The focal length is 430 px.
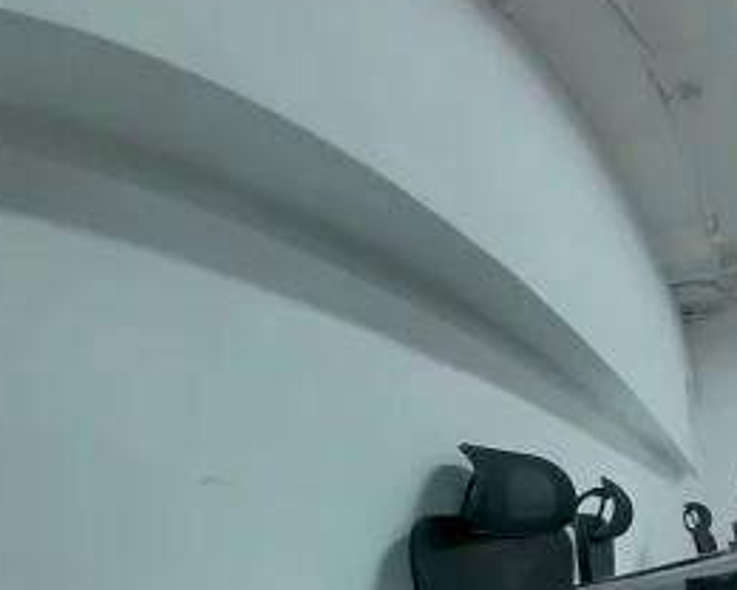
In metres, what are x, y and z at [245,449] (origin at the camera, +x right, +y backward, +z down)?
(-0.163, -0.541, 0.205)

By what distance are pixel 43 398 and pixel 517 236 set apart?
0.964 metres

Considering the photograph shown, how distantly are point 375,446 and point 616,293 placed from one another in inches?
54.51

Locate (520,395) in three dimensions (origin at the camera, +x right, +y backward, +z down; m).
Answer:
(0.422, -1.194, 0.253)

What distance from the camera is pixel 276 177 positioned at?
686 mm

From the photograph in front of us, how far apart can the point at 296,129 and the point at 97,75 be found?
0.855 ft

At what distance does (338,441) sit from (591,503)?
104.1 cm

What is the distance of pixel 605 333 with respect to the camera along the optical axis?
4.620 feet

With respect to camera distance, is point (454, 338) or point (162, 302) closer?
point (162, 302)

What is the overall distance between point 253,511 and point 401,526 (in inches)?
12.72

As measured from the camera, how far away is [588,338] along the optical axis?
1.237 meters

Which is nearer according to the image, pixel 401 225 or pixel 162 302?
pixel 162 302

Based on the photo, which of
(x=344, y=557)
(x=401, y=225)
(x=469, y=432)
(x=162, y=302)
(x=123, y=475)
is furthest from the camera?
(x=469, y=432)

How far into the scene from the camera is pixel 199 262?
0.599 meters

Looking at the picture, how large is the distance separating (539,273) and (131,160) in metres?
0.879

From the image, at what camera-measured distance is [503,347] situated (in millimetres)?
1186

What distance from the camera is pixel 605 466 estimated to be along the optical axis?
5.512ft

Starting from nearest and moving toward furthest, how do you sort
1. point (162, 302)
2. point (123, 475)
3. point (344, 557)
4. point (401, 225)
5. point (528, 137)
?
point (123, 475), point (162, 302), point (344, 557), point (401, 225), point (528, 137)

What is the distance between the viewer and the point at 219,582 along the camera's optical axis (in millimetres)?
439

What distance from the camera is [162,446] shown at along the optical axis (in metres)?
0.458

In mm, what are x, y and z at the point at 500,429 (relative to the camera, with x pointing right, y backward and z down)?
(338, -1064, 313)

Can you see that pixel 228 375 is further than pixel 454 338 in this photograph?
No

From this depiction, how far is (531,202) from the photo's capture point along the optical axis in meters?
1.182
